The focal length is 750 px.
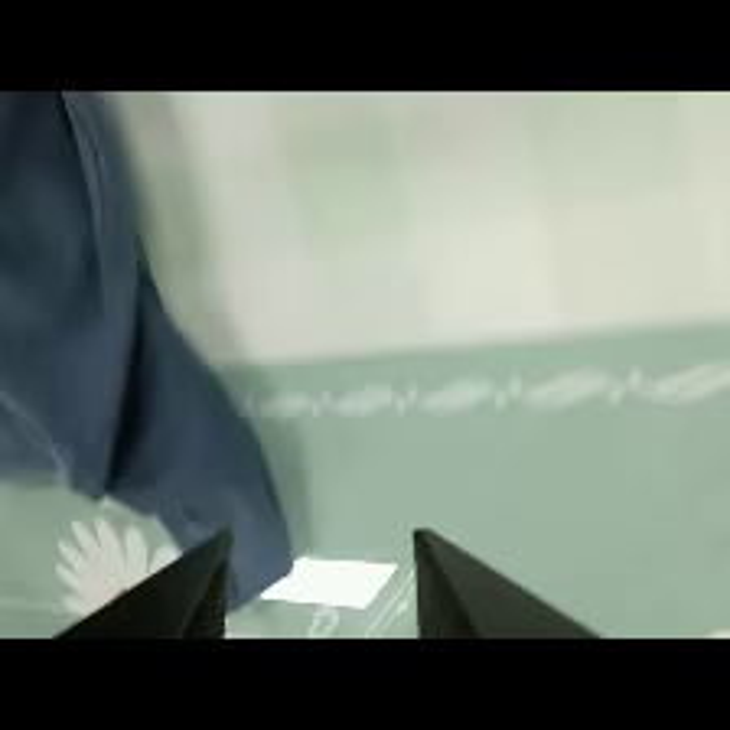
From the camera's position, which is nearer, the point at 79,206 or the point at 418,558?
the point at 418,558

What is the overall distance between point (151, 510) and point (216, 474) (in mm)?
45

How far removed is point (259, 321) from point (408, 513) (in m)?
0.09

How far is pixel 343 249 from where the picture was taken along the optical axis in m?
0.26

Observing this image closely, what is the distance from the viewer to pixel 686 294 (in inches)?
8.36

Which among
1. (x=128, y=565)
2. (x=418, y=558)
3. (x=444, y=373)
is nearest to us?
(x=418, y=558)

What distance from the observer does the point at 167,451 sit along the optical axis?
314 mm

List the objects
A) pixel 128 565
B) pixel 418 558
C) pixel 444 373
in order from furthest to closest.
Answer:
pixel 128 565
pixel 444 373
pixel 418 558

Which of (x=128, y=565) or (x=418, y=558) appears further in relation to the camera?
(x=128, y=565)

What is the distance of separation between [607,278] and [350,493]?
12.7cm

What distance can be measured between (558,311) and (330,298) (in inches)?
3.13

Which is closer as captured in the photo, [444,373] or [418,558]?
[418,558]

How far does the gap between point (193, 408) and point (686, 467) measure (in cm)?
18.0

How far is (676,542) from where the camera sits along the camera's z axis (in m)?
0.24

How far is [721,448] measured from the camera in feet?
0.73

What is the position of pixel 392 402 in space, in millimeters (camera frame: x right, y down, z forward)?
(27, -1, 270)

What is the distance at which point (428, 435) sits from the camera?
0.27 meters

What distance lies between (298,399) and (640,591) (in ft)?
0.45

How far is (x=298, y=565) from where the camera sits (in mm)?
325

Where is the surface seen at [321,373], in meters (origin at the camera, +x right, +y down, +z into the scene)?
(0.002, -0.012, 0.281)

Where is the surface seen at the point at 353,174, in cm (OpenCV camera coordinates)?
(1.2, -7.7, 24.7)

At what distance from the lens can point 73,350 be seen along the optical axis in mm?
308

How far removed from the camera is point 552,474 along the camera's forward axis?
0.825 ft
